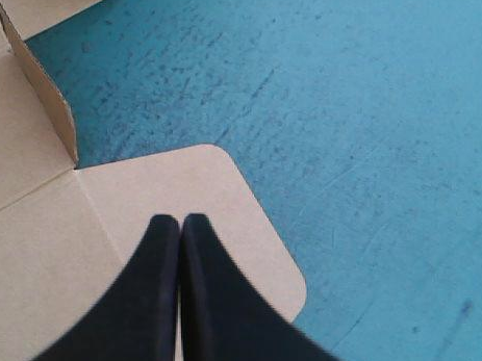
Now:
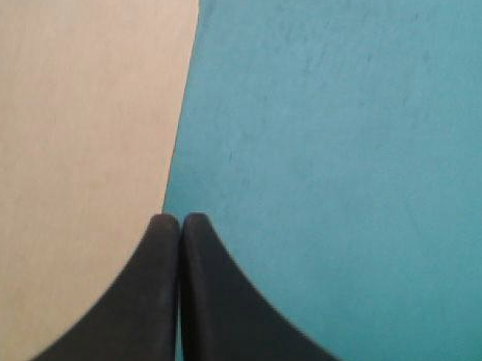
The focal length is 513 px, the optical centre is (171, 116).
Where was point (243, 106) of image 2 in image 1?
out of view
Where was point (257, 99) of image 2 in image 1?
out of view
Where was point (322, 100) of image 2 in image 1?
out of view
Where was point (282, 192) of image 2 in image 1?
out of view
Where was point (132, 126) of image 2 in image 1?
out of view
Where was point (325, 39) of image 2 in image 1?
out of view
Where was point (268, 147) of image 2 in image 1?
out of view
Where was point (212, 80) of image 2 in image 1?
out of view
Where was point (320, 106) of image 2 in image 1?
out of view
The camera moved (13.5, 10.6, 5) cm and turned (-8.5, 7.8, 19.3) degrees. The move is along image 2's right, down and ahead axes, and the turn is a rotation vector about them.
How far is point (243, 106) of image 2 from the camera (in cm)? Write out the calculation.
Same point in image 1: out of view, so can't triangulate
Depth by eye: about 32.1 cm
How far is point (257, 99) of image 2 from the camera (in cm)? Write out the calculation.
Same point in image 1: out of view, so can't triangulate
Depth by eye: about 32.3 cm
